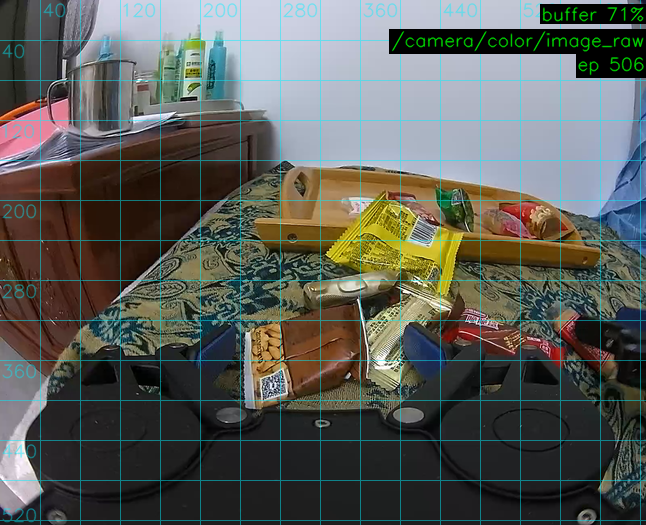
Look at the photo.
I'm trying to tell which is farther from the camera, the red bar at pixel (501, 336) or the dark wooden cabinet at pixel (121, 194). dark wooden cabinet
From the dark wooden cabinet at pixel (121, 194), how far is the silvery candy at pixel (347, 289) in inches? 9.1
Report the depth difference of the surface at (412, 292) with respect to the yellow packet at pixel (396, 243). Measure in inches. -1.3
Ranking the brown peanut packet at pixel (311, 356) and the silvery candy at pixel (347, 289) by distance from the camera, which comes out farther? silvery candy
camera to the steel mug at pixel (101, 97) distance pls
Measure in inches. 9.1
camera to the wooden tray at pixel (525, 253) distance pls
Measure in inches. 9.5
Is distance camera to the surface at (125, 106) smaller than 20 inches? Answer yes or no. Yes
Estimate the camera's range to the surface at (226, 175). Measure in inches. 18.4
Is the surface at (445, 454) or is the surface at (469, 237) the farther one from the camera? surface at (469, 237)
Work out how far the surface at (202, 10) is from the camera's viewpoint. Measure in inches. 19.8
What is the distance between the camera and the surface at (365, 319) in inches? 6.7
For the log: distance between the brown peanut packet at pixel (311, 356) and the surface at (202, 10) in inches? 31.9
